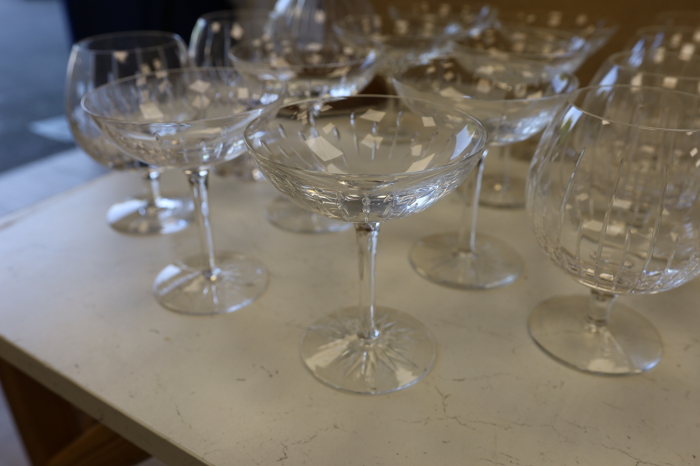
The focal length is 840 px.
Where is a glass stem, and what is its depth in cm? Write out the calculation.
Position in the image: (367, 277)
Endpoints: (367, 224), (367, 339)
Apparent size = 339 - 224 = 115 px
Real size ≈ 5.5 cm
Depth = focal length × real size / apparent size = 840 × 5.5 / 115 = 40.2 cm
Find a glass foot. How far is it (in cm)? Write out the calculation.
Position in the image: (593, 340)
Endpoints: (530, 320), (660, 353)
Apparent size = √((660 - 530)² + (353 - 320)²) = 134 px
Real size ≈ 6.6 cm
Depth = focal length × real size / apparent size = 840 × 6.6 / 134 = 41.4 cm
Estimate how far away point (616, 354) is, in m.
0.399
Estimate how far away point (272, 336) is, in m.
0.415
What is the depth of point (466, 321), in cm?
42.5
